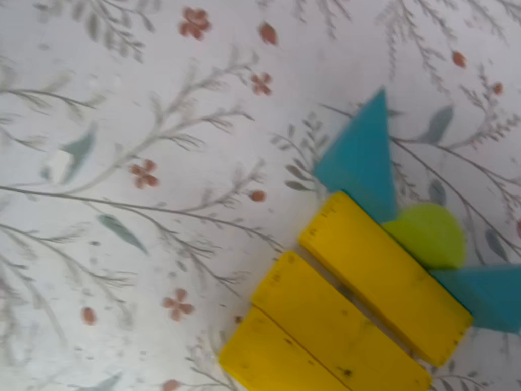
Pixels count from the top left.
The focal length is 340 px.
Q1. the yellow bar seen at 351,245, width
Options: 1.5cm | 0.7cm | 3.1cm | 6.7cm
A1. 3.1cm

Q2. What would the yellow bar seen at 351,245 measure tip to tip?
Options: 3.8cm | 9.1cm | 5.9cm
A2. 9.1cm

